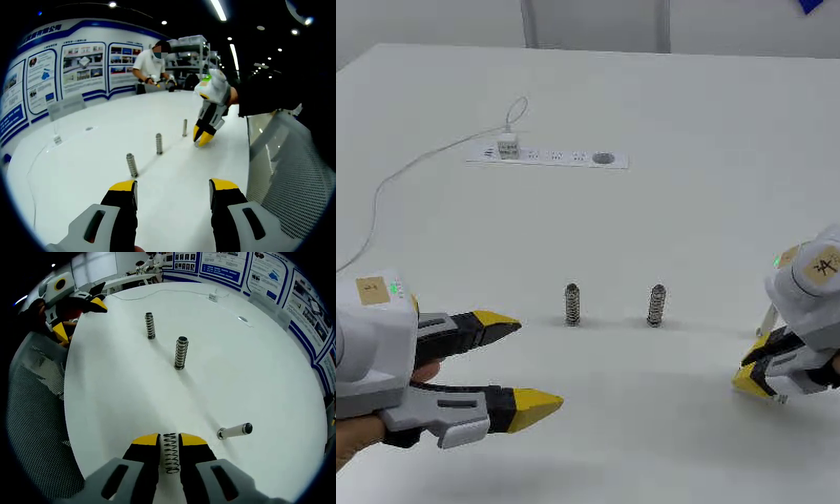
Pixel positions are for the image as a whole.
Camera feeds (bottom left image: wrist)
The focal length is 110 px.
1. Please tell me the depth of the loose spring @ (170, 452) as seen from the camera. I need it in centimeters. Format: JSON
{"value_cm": 11.5}
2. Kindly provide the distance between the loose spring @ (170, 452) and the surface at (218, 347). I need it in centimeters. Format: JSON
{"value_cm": 21.0}
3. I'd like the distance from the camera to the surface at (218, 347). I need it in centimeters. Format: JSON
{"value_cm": 20.9}
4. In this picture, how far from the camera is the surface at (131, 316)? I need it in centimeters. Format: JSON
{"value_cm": 27.2}
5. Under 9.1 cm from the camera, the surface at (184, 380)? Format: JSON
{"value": false}
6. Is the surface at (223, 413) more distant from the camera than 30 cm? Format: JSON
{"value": false}
